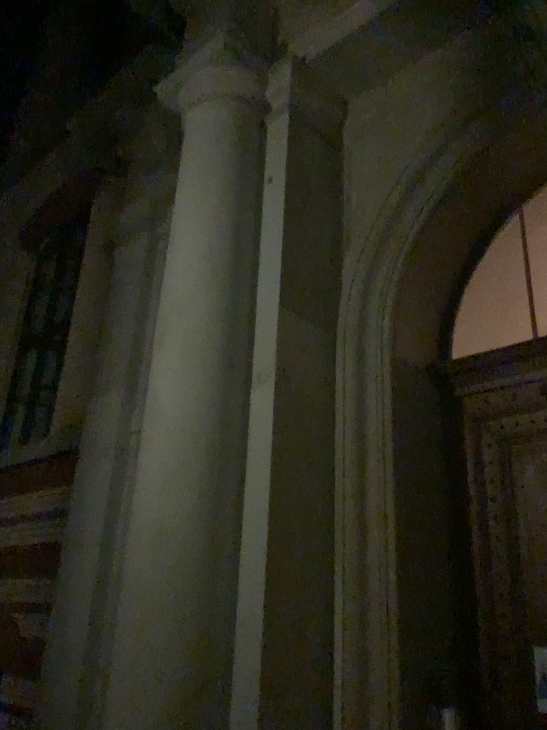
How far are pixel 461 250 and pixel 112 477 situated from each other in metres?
2.63

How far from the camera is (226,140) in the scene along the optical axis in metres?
4.29

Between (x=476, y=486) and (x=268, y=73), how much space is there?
302 centimetres

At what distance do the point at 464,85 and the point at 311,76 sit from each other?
1147 millimetres

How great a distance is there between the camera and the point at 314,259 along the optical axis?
4.24m

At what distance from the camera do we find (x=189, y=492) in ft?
10.9

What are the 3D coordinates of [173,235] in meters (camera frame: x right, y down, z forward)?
(-0.60, -0.78, 3.91)

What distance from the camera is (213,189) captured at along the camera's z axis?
4.12m

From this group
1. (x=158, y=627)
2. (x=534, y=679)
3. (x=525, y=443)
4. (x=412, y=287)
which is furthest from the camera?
(x=412, y=287)

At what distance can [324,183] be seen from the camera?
453 cm

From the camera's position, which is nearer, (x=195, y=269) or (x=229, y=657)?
(x=229, y=657)

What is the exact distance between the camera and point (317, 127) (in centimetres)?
467

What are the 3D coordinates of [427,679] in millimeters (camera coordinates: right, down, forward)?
(812, 1653, 3480)

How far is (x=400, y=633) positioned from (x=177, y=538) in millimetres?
1275

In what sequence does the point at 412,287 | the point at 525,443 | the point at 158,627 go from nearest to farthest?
the point at 158,627 < the point at 525,443 < the point at 412,287

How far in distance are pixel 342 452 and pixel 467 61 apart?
2.48m

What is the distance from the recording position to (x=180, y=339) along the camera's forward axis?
11.9 feet

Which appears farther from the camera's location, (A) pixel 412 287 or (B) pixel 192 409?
(A) pixel 412 287

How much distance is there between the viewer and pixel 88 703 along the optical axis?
3.04 m

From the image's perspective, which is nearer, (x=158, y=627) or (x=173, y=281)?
(x=158, y=627)

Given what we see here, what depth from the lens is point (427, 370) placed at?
4107mm

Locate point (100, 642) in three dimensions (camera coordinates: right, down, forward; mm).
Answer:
(-827, 1326, 3152)

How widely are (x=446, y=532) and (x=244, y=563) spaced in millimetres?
1206
